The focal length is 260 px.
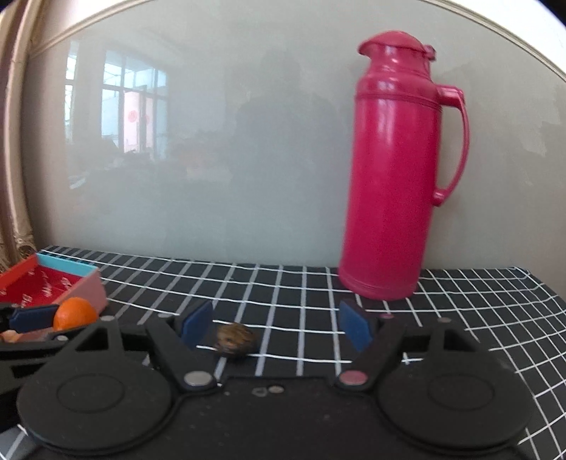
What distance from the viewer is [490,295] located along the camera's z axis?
346 millimetres

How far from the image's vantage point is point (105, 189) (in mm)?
466

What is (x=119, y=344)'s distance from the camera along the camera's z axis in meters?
0.066

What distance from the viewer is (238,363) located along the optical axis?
24.8 cm

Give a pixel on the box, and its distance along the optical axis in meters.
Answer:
(53, 287), 0.319 meters

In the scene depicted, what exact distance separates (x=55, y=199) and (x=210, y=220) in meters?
0.446

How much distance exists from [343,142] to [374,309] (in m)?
0.266

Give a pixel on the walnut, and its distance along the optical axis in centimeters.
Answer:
[235,340], 25.1 centimeters

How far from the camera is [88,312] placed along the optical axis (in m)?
0.161

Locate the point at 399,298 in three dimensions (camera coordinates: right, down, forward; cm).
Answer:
(18.1, 8.7, 35.7)

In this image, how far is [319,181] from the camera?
431mm

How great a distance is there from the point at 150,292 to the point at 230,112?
1.035ft

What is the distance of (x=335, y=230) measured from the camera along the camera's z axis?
1.496 ft

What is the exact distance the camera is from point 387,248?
1.121ft

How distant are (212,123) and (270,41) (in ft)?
0.586

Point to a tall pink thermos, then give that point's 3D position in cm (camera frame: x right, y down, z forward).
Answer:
(396,170), at (15.4, -9.0, 30.8)

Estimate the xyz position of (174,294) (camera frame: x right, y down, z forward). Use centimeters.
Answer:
(-14.9, 7.9, 35.5)

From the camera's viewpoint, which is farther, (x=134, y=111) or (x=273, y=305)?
(x=134, y=111)

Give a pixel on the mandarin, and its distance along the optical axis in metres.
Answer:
[74,313], 0.148 metres

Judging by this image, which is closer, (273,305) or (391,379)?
(391,379)
